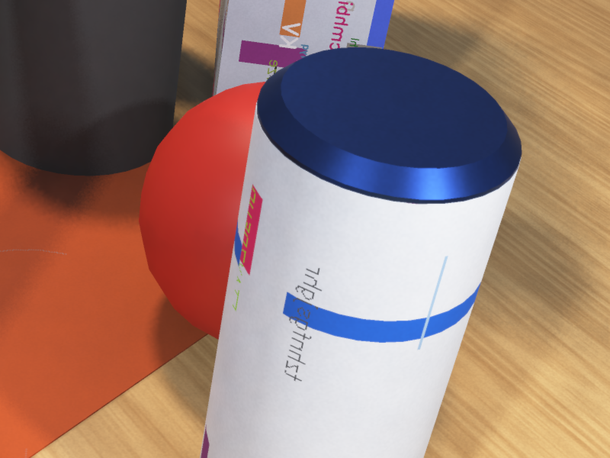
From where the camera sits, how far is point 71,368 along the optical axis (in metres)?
0.339

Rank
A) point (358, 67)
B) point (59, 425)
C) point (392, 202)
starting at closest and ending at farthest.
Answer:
point (392, 202)
point (358, 67)
point (59, 425)

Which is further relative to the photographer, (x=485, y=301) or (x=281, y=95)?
(x=485, y=301)

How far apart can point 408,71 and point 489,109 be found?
0.063 ft

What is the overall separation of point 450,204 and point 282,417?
0.208 feet

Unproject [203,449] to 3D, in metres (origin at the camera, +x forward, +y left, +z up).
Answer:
(0.275, 0.024, -0.053)

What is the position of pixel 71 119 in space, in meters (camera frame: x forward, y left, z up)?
(0.403, 0.082, 0.038)

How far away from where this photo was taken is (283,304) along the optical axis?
227mm

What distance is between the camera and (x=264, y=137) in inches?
8.54

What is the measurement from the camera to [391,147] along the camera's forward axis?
0.211 metres

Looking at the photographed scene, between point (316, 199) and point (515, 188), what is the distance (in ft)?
0.866

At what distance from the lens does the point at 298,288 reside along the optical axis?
22.3 centimetres

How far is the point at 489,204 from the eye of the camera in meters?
0.216

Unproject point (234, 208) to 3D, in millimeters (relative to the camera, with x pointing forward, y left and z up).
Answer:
(310, 19, 6)

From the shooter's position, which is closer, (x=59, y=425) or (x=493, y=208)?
(x=493, y=208)

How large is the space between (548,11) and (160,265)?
13.76 inches

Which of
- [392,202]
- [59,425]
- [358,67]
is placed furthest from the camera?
[59,425]

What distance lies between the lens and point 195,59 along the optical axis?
50.2 cm

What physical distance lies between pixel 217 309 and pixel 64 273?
7.4cm

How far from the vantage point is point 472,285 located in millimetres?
231

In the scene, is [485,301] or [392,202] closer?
[392,202]

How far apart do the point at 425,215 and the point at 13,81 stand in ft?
0.768

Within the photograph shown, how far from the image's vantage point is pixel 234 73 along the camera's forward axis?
416mm
